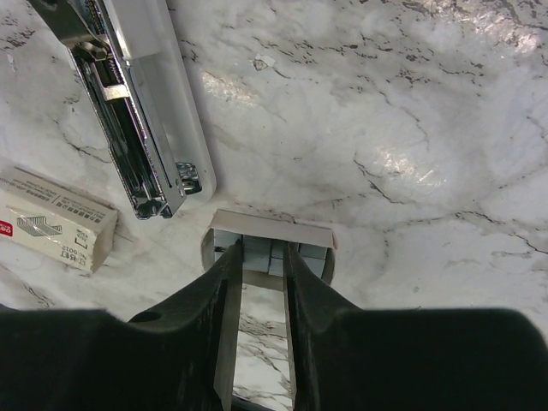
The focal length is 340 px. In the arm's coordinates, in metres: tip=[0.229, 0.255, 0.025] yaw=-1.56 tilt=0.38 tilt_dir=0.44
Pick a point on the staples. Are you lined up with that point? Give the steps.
Staples: at (261, 255)
Going straight down, the gripper lands at: (263, 248)
Gap right in the image: about -0.002 m
Gap up in the image: about -0.005 m
Image right, in the arm's axes = (cos(yaw), sin(yaw)) = (cos(-1.56), sin(-1.56)) = (0.011, -1.000)
Image up, in the arm's axes = (-sin(yaw), cos(yaw)) = (1.000, 0.011)
Move = gap right * image right + gap up * image up = -0.002 * (0.011, -1.000) + (-0.005) * (1.000, 0.011) = (-0.005, 0.002) m
Goal = tip + move = (0.229, 0.255) + (-0.005, 0.002) = (0.224, 0.257) m
Distance to move = sqrt((-0.005)^2 + 0.002^2) = 0.005 m
Lined up (within 0.02 m)? 0.005 < 0.02, so yes
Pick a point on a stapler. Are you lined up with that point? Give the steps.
Stapler: at (145, 111)
Going straight down, the gripper lands at: (263, 248)
Gap right in the image: about -0.033 m
Gap up in the image: about 0.064 m
Image right, in the arm's axes = (cos(yaw), sin(yaw)) = (cos(-1.56), sin(-1.56)) = (0.011, -1.000)
Image up, in the arm's axes = (-sin(yaw), cos(yaw)) = (1.000, 0.011)
Move = gap right * image right + gap up * image up = -0.033 * (0.011, -1.000) + 0.064 * (1.000, 0.011) = (0.064, 0.034) m
Goal = tip + move = (0.229, 0.255) + (0.064, 0.034) = (0.293, 0.289) m
Distance to move = sqrt(0.064^2 + 0.034^2) = 0.072 m
Lined up (within 0.02 m)? 0.072 >= 0.02, so no
